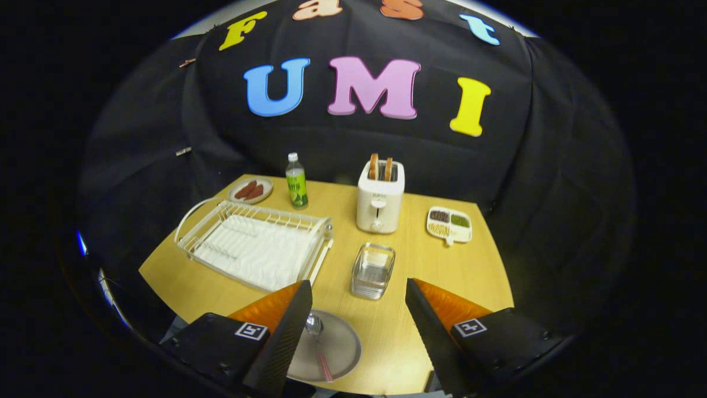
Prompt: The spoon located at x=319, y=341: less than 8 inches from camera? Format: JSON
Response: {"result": false}

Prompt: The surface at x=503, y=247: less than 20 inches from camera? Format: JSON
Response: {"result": false}

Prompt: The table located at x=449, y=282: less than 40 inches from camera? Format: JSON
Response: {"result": true}

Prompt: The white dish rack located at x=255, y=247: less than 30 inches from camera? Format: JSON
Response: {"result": true}

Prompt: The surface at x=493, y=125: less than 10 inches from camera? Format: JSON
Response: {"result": false}

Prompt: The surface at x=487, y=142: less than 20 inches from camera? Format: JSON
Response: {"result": false}

